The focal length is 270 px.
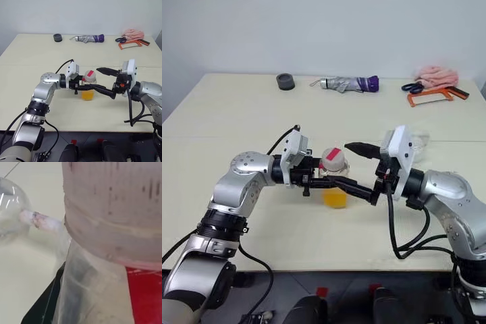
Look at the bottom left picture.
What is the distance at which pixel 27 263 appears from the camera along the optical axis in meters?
0.300

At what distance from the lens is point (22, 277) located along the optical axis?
285mm

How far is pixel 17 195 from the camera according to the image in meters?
0.317

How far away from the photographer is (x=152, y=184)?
6.2 centimetres

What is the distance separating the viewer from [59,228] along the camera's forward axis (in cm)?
28.5

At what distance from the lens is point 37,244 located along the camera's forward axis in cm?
32.6
